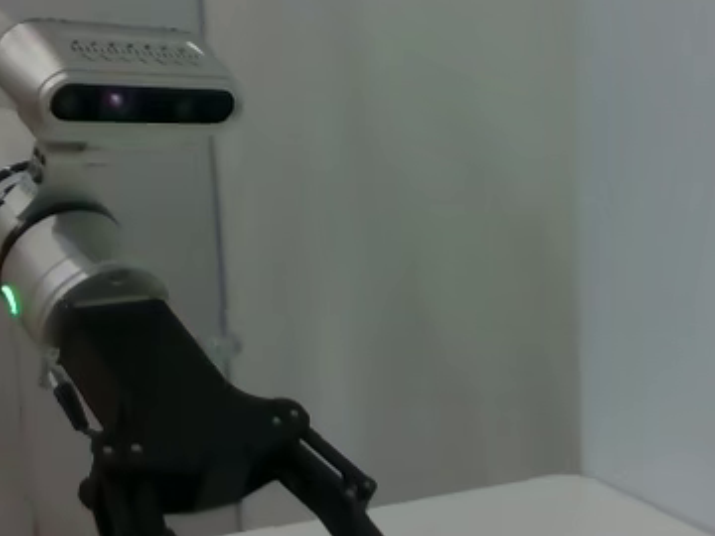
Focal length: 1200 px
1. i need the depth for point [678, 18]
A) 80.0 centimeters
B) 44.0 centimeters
A)
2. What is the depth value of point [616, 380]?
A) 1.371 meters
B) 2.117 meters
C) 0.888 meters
C)
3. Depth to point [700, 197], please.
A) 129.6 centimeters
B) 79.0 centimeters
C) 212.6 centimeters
B)
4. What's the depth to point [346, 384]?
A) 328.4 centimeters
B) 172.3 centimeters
B)
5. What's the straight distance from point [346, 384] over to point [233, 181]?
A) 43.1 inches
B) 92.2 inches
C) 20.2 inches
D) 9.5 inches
C)
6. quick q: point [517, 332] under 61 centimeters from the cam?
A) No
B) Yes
A)
